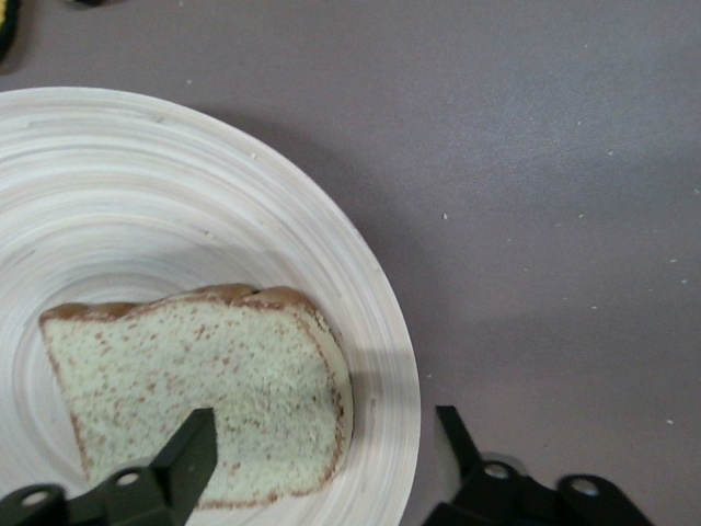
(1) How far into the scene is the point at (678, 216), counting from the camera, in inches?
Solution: about 8.5 inches
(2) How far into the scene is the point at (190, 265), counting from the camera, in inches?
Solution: about 8.2 inches
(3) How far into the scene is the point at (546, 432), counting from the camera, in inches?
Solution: about 9.3 inches
